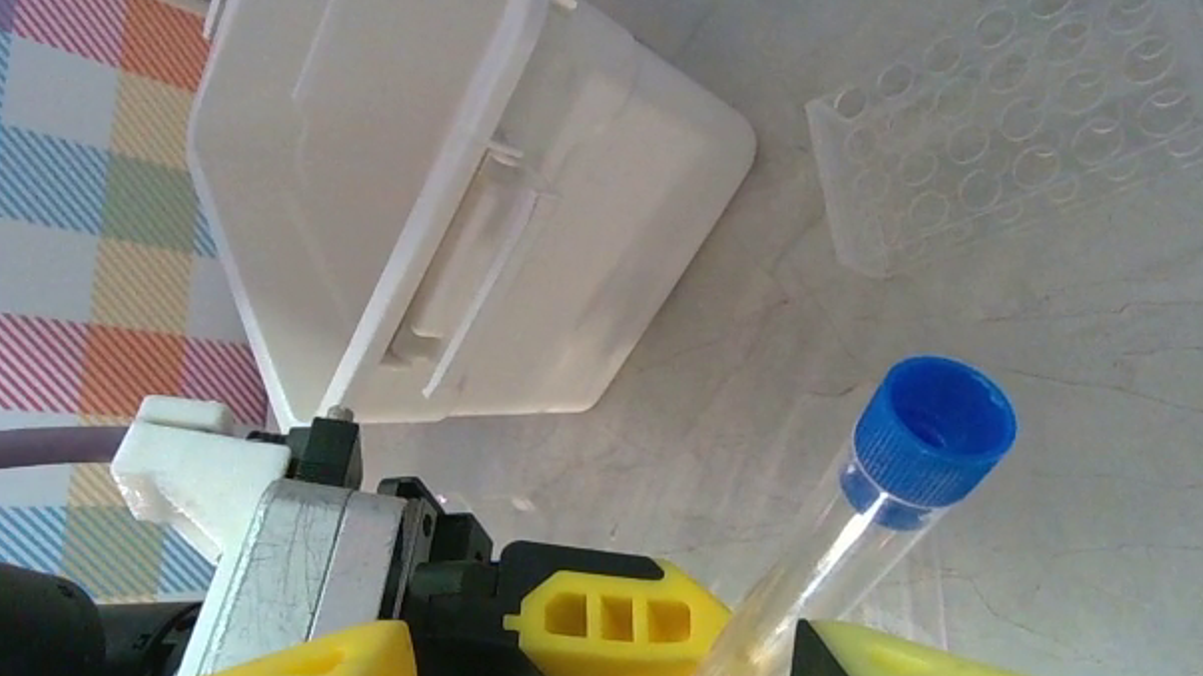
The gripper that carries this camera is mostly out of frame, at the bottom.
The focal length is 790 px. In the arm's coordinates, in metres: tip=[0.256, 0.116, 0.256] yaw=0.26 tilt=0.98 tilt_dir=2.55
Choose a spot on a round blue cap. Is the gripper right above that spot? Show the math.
Round blue cap: at (934, 431)
Spot straight below the gripper: (1112, 574)
Gap right in the picture ~ 0.033 m, ignoring height (the point only appears left of the landing spot because of the viewpoint)
Gap up in the picture ~ 0.026 m
Picture right, in the arm's axes = (cos(yaw), sin(yaw)) = (cos(0.26), sin(0.26)) = (0.966, 0.257)
Picture up, in the arm's axes = (-sin(yaw), cos(yaw)) = (-0.257, 0.966)
Move = gap right * picture right + gap up * picture up = 0.033 * (0.966, 0.257) + 0.026 * (-0.257, 0.966) = (0.025, 0.034) m
New position = tip + move = (0.256, 0.116) + (0.025, 0.034) = (0.281, 0.150) m
Length of the move = sqrt(0.025**2 + 0.034**2) = 0.042 m
Lined up (within 0.02 m)? 0.042 >= 0.02, so no
